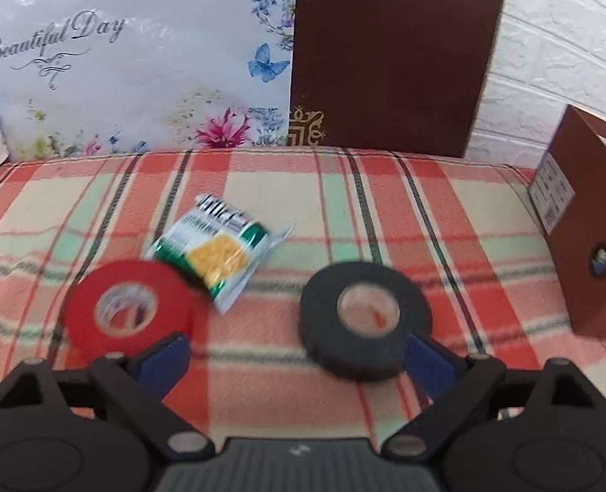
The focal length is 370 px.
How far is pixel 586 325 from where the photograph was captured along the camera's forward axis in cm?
20.6

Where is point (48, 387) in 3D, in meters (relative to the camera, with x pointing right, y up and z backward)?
(-0.061, -0.034, -0.069)

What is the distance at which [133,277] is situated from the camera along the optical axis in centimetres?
19.9

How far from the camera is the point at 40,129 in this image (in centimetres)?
31.1

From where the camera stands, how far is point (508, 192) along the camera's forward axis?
332 mm

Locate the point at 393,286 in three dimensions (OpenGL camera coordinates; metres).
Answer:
(0.055, -0.024, -0.218)

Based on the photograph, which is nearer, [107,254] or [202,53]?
[107,254]

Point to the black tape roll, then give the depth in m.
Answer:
[364,319], 0.206 m

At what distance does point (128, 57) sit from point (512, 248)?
1.246ft

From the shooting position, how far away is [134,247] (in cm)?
23.7

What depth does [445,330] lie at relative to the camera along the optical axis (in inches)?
8.49

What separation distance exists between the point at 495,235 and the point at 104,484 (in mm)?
312

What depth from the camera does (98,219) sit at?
0.829 ft

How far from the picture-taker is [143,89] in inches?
12.19

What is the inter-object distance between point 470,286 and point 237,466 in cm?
23.0

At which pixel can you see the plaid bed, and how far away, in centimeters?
(456,205), 30.6 centimeters

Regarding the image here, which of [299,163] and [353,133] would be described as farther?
[353,133]

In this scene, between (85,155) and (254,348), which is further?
(85,155)

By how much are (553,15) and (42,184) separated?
0.59 m
